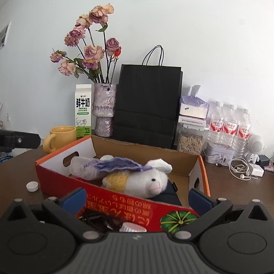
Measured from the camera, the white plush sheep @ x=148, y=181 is 25.9 centimetres away.
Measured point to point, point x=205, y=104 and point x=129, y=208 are 43.4 centimetres apart.
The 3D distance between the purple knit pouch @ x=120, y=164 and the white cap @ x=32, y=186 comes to 21.2 centimetres.
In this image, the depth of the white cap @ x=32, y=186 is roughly 28.1 centimetres.
